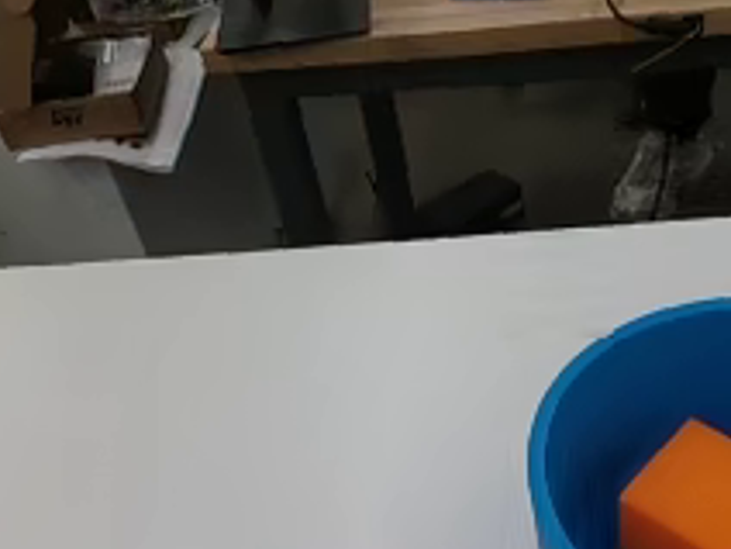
Of the spot at pixel [246, 257] and the orange cube @ [712, 516], nearest the camera position is the orange cube @ [712, 516].
Looking through the camera, the spot at pixel [15, 367] is about 62.0 cm away.
The range offset of the spot at pixel [112, 32] beyond the spot at pixel [77, 488] is 105.3 cm.
